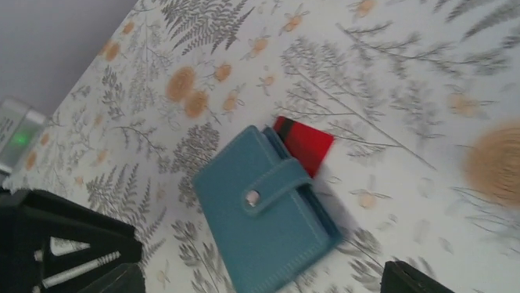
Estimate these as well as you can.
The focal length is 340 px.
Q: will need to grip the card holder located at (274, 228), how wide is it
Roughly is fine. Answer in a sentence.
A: That'd be about 8 cm.
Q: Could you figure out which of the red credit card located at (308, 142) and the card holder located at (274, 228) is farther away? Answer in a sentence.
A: The red credit card is the farther one.
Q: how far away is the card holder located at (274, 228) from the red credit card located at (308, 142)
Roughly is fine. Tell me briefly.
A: roughly 7 cm
